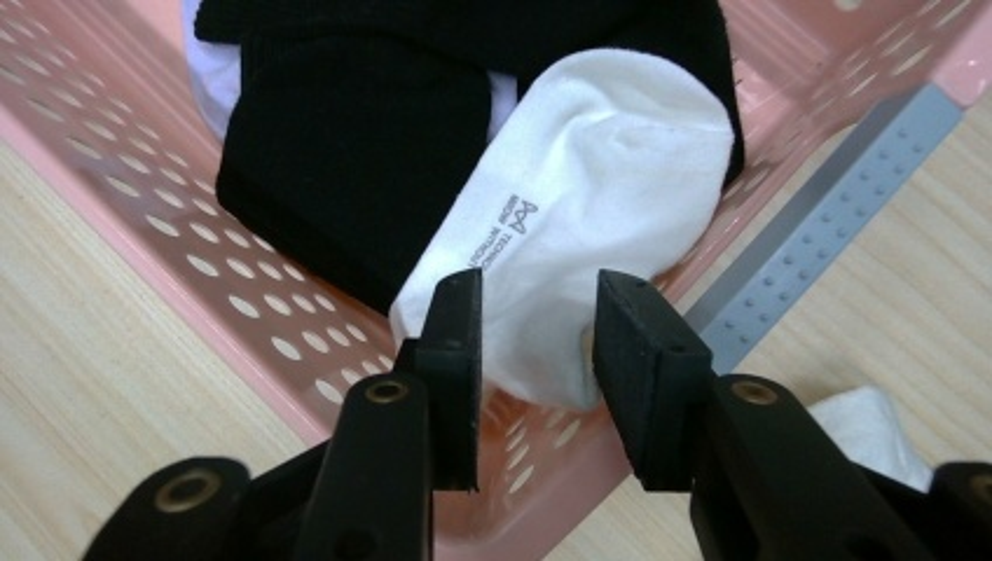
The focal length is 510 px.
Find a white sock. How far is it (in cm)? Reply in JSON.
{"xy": [590, 195], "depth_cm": 16.5}
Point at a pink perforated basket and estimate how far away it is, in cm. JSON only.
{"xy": [101, 122], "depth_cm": 15.3}
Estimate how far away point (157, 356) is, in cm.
19.6
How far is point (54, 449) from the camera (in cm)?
19.6
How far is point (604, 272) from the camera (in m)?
0.104
